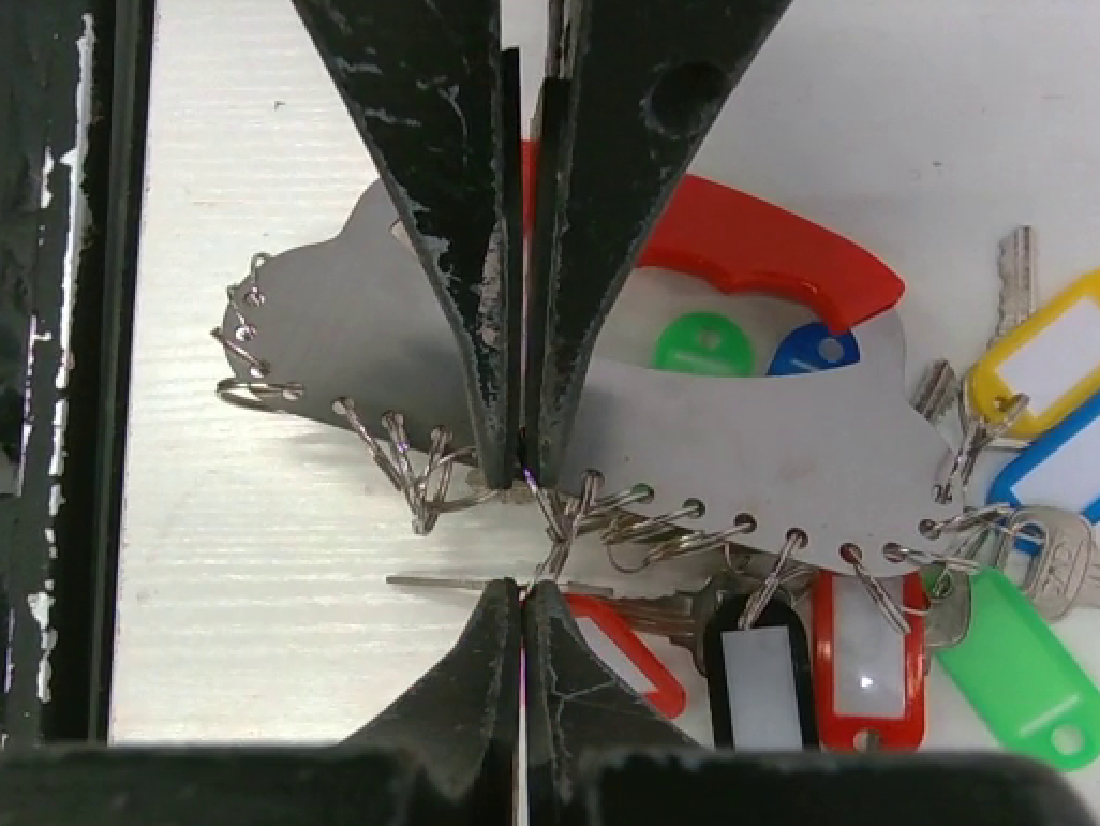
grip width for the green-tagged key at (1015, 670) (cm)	2.3
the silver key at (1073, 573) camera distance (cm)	18.1
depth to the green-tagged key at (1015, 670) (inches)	6.9
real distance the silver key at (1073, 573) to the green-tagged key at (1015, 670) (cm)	2.6
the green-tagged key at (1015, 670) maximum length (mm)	39
